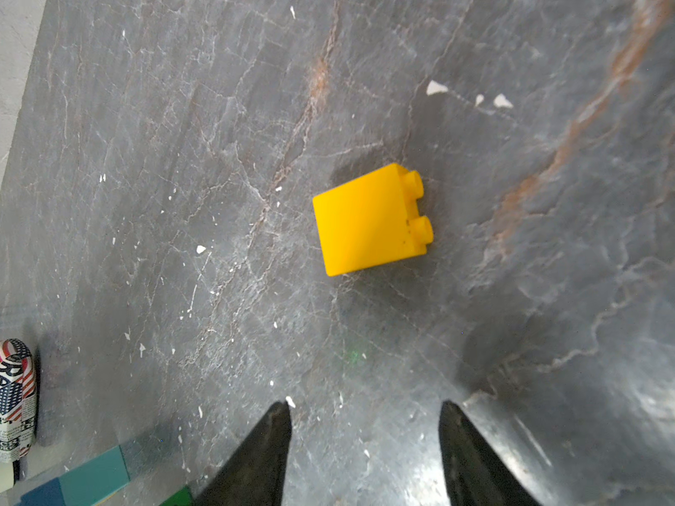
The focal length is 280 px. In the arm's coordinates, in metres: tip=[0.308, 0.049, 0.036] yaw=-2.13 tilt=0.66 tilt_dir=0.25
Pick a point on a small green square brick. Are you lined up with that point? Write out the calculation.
Small green square brick: at (88, 483)
Where the gripper would land, going straight down: (401, 381)
Offset right in the picture: about -0.260 m
Offset up in the picture: about -0.128 m
Picture right, in the arm's axes = (cos(yaw), sin(yaw)) = (cos(-2.13), sin(-2.13)) = (-0.531, -0.848)
Picture up, in the arm's axes = (-sin(yaw), cos(yaw)) = (0.848, -0.531)
Move = offset right * picture right + offset up * picture up = -0.260 * (-0.531, -0.848) + (-0.128) * (0.848, -0.531) = (0.030, 0.288) m
New position = tip + move = (0.308, 0.049) + (0.030, 0.288) = (0.338, 0.337) m
Length of the move = sqrt(0.030^2 + 0.288^2) = 0.290 m
Lined up (within 0.02 m)? 0.290 >= 0.02, so no
